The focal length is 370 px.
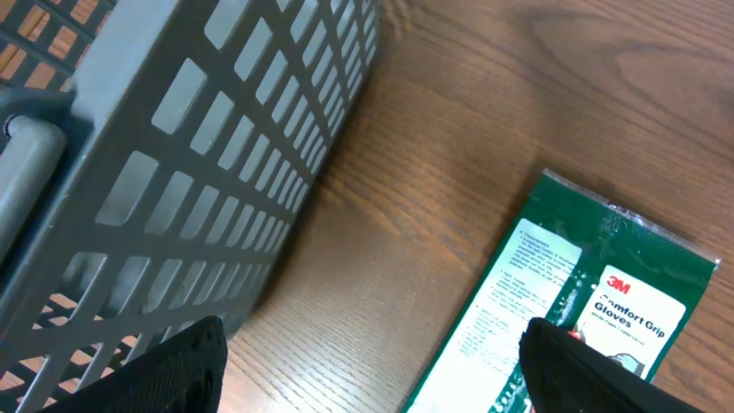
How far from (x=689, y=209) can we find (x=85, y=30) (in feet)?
1.814

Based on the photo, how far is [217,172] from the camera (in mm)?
188

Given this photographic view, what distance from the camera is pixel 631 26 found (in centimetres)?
36.0

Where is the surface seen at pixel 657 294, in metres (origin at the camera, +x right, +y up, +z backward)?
(0.211, -0.064, -0.270)

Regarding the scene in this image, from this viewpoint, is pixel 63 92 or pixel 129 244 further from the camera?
pixel 129 244

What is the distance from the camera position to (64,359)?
5.52 inches

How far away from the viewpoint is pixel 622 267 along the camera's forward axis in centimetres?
27.7

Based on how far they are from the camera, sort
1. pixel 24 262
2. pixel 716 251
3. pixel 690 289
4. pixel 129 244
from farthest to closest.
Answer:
pixel 716 251 > pixel 690 289 > pixel 129 244 > pixel 24 262

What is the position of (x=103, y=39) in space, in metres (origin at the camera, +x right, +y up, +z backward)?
(-0.083, 0.052, -0.115)

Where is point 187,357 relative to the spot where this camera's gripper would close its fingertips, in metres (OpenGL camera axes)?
(-0.039, 0.001, 0.014)

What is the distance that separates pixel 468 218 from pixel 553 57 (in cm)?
18.3

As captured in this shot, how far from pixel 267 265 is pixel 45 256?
22.7 cm

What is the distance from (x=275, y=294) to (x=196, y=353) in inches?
10.77

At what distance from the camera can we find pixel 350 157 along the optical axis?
1.210 feet

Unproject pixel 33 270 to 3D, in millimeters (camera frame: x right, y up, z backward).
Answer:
(-98, -18, -107)

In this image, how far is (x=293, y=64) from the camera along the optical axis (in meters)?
0.215

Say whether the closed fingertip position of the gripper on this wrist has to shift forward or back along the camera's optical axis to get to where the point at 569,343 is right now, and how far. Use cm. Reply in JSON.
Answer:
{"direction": "back", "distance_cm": 1.9}

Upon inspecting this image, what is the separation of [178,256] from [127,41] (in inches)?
4.26

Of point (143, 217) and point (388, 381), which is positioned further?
point (388, 381)

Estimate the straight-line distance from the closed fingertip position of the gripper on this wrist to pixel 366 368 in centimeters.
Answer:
25.4

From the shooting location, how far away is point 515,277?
11.47 inches

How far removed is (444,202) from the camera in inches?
13.67

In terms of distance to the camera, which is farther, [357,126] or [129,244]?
[357,126]

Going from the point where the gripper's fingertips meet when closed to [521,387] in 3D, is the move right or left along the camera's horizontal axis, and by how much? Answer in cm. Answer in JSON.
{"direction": "right", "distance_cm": 11.3}

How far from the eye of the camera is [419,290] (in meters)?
0.333

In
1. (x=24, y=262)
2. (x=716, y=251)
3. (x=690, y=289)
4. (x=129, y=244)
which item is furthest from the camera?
(x=716, y=251)

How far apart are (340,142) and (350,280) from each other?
0.446 feet
